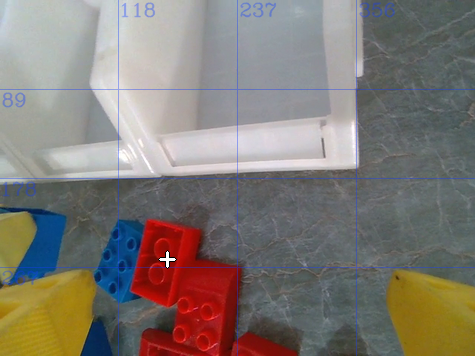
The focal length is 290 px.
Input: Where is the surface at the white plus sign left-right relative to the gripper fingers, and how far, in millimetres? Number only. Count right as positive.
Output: -47
